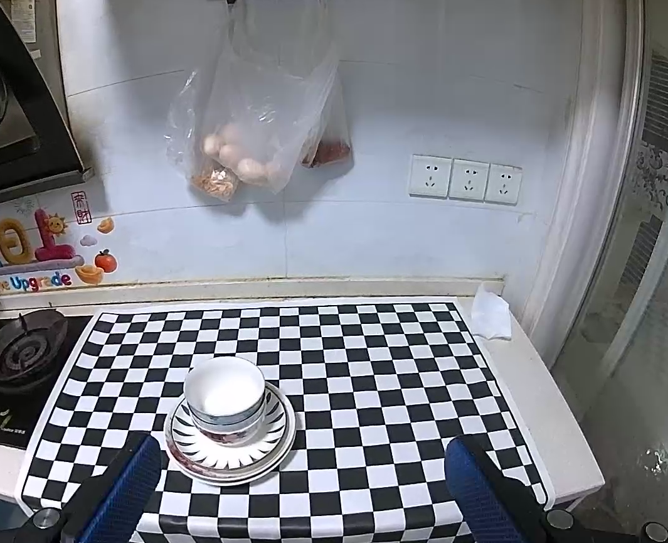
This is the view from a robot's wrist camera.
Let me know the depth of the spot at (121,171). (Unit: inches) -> ~27.6 in
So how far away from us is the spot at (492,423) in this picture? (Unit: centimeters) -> ~58.4 cm
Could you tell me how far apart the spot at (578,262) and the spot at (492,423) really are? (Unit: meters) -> ~0.405 m
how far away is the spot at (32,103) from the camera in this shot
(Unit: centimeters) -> ~47.5 cm
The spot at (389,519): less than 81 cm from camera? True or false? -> true
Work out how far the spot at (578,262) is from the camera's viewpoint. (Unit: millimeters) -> ~714 mm
